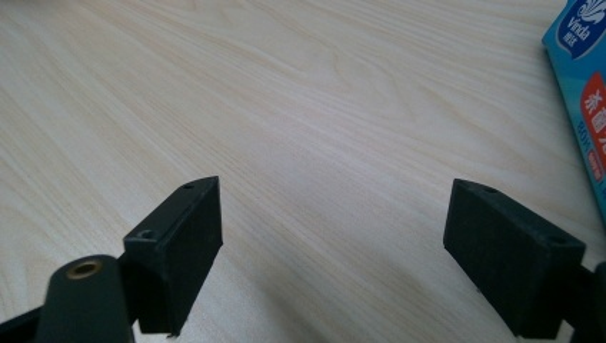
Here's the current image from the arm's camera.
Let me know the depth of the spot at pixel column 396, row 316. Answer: Roughly 4.3 inches from the viewpoint.
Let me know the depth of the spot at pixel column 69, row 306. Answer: Roughly 2.0 inches from the viewpoint.
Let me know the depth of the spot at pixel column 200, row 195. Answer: Roughly 3.2 inches from the viewpoint.
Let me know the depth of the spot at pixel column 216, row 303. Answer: Roughly 4.6 inches from the viewpoint.
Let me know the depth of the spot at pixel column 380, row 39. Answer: Roughly 7.6 inches from the viewpoint.
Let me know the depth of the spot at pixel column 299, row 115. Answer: Roughly 6.5 inches from the viewpoint.
